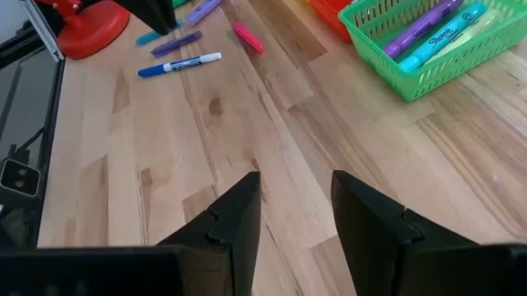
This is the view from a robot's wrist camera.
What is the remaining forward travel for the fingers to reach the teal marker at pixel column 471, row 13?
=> 22.0 cm.
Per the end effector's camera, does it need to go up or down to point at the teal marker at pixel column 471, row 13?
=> Up.
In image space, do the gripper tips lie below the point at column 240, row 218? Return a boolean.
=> False.
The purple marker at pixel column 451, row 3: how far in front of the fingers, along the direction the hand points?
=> 24.1 cm.
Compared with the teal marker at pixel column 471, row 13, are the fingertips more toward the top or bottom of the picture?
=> Bottom.
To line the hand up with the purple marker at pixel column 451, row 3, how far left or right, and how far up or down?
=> 18.0 cm right, then 7.4 cm up.
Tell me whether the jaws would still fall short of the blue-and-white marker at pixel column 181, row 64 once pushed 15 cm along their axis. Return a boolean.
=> True
